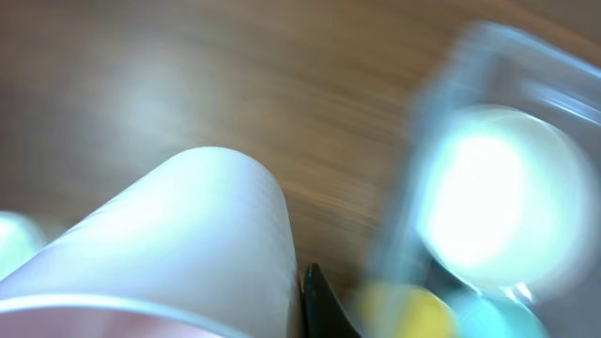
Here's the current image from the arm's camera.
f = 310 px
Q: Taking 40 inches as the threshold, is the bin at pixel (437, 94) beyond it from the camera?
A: No.
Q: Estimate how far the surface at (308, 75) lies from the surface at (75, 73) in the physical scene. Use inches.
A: 10.6 inches.
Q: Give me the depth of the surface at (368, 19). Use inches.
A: 15.5 inches.
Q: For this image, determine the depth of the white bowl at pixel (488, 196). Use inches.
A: 14.8 inches.
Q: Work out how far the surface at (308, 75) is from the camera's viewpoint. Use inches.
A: 14.9 inches.
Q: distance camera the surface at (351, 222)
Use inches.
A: 14.7 inches.
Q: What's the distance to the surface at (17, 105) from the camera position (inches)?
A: 13.2 inches.
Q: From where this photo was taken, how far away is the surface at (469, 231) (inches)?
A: 14.9 inches.
